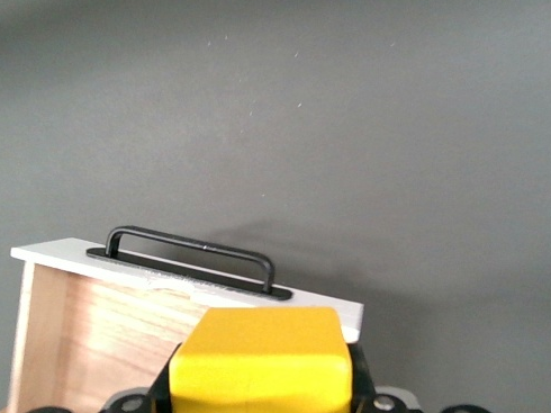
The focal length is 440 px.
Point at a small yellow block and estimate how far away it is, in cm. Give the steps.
Position in the image: (261, 374)
Endpoints: (171, 396), (350, 396)
Size in pixels = 350 - 171 = 179 px
Real size ≈ 4.6 cm
Distance = focal length * real size / size in pixels = 440 * 4.6 / 179 = 11.3 cm
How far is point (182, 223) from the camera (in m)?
0.539
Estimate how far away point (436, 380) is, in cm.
50.7
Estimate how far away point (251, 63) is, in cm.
49.7
